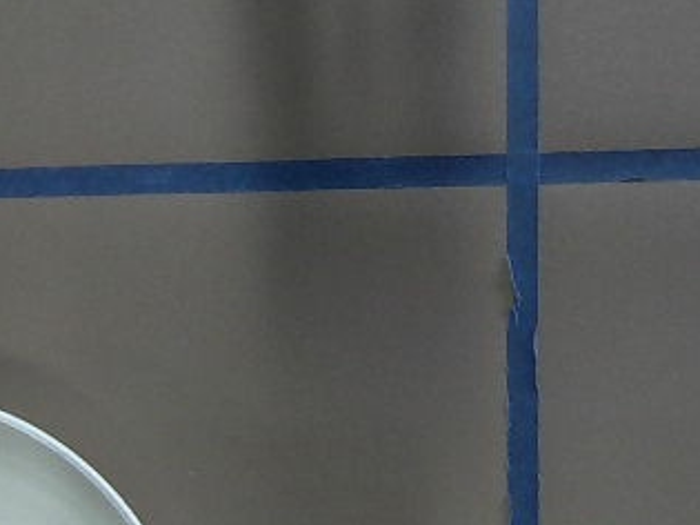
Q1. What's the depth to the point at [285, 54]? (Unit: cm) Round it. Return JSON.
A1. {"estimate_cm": 35}

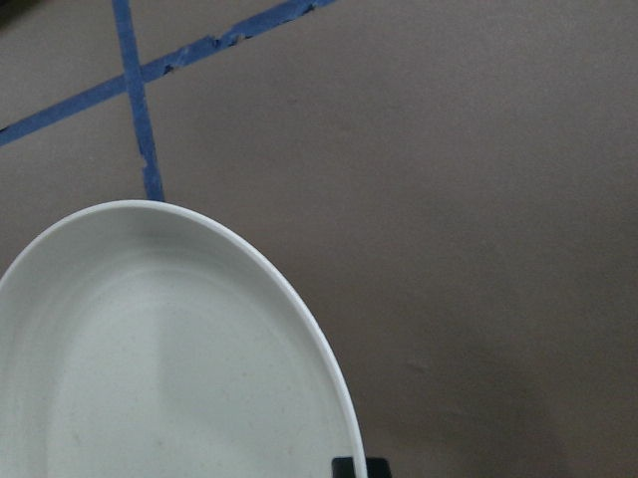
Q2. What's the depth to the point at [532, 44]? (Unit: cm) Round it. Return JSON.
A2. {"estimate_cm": 18}

